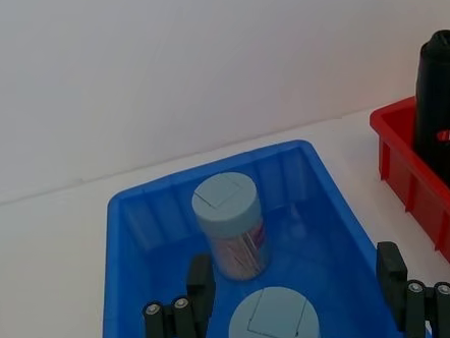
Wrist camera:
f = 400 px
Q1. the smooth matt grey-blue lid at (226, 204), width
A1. 45mm

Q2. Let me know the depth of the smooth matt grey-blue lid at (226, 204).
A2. 289mm

